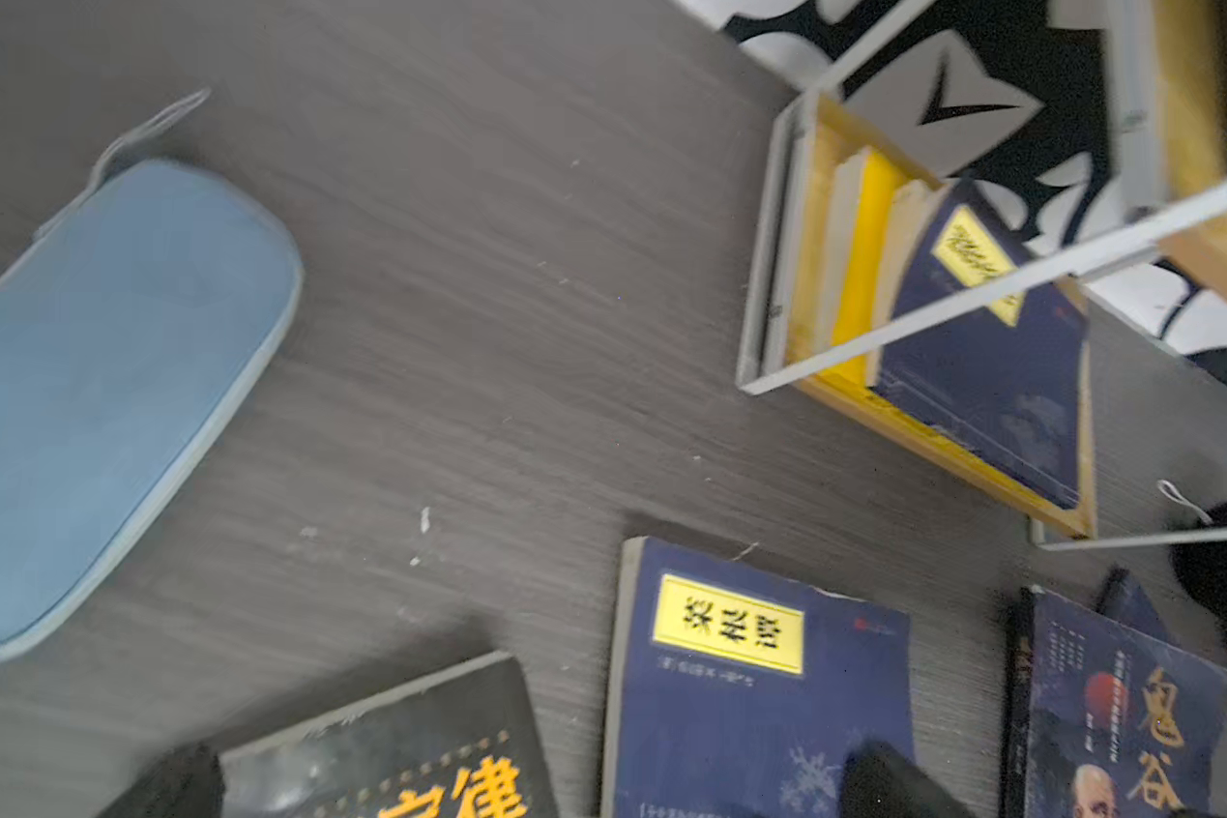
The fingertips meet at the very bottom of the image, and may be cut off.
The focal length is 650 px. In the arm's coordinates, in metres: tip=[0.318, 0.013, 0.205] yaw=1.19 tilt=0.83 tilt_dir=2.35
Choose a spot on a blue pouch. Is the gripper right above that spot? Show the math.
Blue pouch: at (37, 401)
Where the gripper would land: (326, 675)
Error right in the picture ≈ -0.105 m
Error up in the picture ≈ 0.086 m
Picture right, in the arm's axes = (cos(yaw), sin(yaw)) = (cos(1.19), sin(1.19)) = (0.372, 0.928)
Picture up, in the arm's axes = (-sin(yaw), cos(yaw)) = (-0.928, 0.372)
Move = error right * picture right + error up * picture up = -0.105 * (0.372, 0.928) + 0.086 * (-0.928, 0.372) = (-0.119, -0.065) m
Target = tip + move = (0.318, 0.013) + (-0.119, -0.065) = (0.199, -0.052) m
Length of the move = sqrt((-0.119)^2 + (-0.065)^2) = 0.136 m
Lined up (within 0.02 m)? 0.136 >= 0.02, so no
